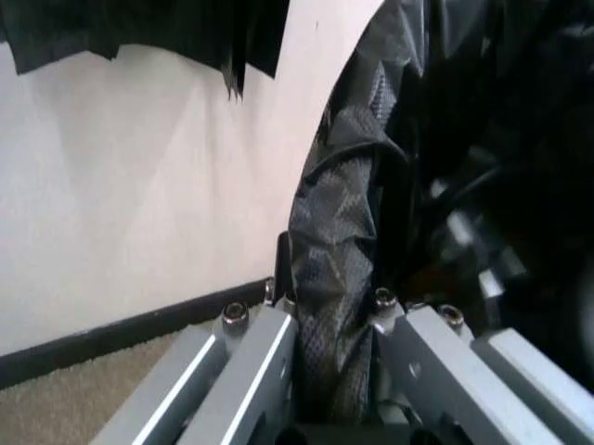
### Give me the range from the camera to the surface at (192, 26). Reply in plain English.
Around 327 millimeters.

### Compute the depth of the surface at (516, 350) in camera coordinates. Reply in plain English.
Its depth is about 72 millimeters.

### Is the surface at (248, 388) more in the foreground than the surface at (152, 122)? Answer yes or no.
Yes.

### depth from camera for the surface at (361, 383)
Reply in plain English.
It's 88 millimeters away.

